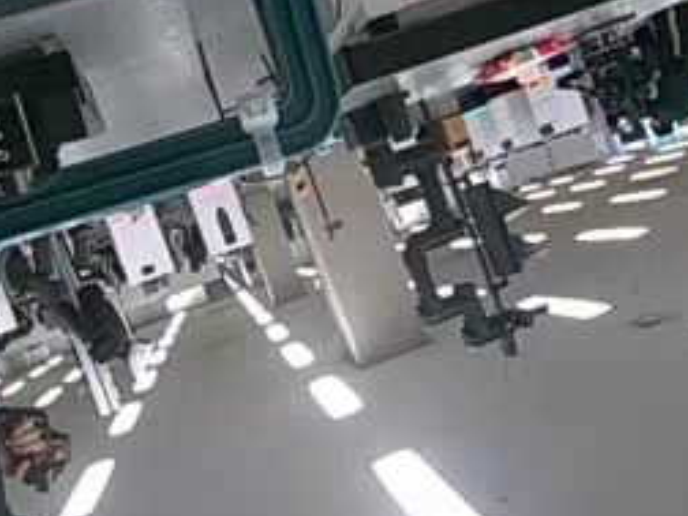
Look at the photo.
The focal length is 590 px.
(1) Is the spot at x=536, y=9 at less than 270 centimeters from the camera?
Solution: Yes
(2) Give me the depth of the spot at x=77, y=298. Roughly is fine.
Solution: Depth: 229 centimeters.
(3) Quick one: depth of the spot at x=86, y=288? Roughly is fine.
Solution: It's 233 centimeters away.
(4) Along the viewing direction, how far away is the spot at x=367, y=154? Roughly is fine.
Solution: 179 centimeters, roughly.
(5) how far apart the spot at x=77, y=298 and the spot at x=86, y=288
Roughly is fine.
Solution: Close to 6 centimeters.
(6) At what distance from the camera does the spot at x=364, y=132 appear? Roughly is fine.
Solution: I'd say 170 centimeters.
